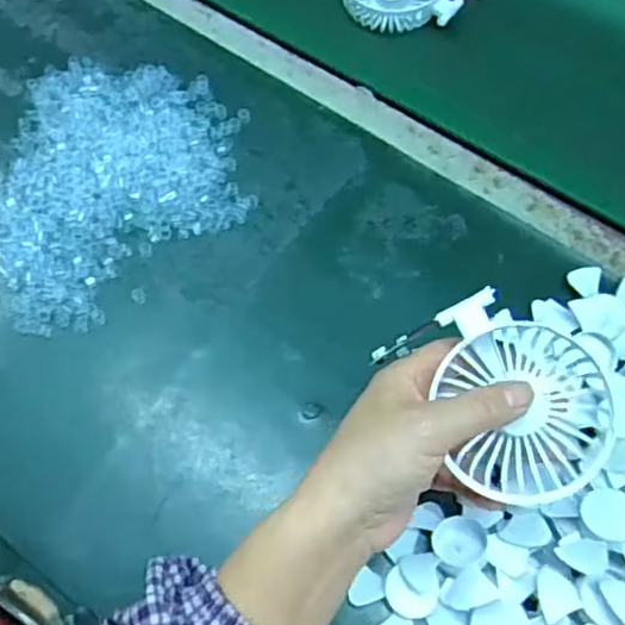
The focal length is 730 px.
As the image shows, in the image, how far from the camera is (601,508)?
1.362ft

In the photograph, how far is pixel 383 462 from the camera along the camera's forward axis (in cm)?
33.9

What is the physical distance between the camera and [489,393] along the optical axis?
35.8 cm

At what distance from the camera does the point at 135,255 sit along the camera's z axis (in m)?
0.536

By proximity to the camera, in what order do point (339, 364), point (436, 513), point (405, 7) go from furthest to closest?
1. point (405, 7)
2. point (339, 364)
3. point (436, 513)

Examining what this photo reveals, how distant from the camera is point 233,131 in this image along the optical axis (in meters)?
0.577

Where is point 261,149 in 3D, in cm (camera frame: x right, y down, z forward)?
(-4.0, -12.8, 57.1)

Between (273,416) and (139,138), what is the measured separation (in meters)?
0.244

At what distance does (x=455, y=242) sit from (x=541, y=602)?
0.247 m

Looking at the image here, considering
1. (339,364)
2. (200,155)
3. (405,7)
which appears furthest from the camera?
(405,7)

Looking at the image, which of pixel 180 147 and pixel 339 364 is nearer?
pixel 339 364

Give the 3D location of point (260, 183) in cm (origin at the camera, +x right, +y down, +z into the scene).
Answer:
(-4.0, -9.8, 55.9)

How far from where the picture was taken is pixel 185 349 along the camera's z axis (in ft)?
1.672

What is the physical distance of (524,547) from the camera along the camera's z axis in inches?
16.34

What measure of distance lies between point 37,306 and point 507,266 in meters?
0.335

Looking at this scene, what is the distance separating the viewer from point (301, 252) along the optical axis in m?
0.535

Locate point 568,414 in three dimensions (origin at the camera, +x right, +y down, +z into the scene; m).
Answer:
(0.134, 0.053, 0.384)

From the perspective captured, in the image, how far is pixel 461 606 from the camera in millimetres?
419

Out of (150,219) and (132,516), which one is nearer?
(132,516)

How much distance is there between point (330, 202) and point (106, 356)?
0.198 metres

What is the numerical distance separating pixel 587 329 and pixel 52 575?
37.4 cm

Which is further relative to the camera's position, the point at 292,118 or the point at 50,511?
the point at 292,118

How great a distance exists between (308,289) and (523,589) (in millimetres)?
236
